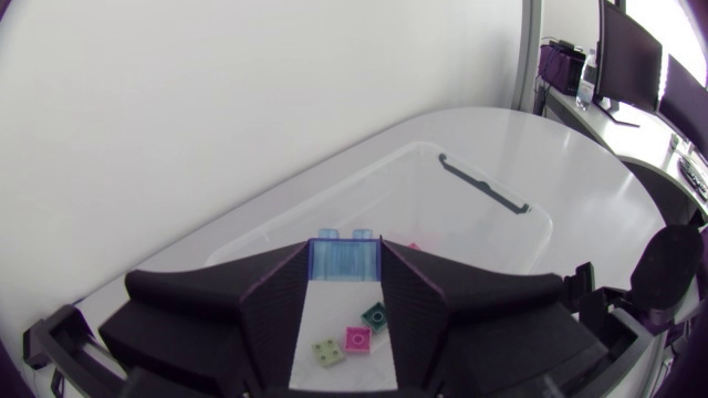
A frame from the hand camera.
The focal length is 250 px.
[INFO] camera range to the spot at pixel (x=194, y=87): 14 inches.
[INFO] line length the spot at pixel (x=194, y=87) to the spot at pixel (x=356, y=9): 14 inches.
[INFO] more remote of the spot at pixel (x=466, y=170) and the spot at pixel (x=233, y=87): The spot at pixel (x=233, y=87).
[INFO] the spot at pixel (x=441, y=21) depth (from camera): 24 inches.
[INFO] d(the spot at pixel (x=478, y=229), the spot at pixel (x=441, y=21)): 26 inches.
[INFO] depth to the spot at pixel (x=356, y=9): 18 inches.
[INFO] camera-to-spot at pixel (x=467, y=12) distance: 26 inches.
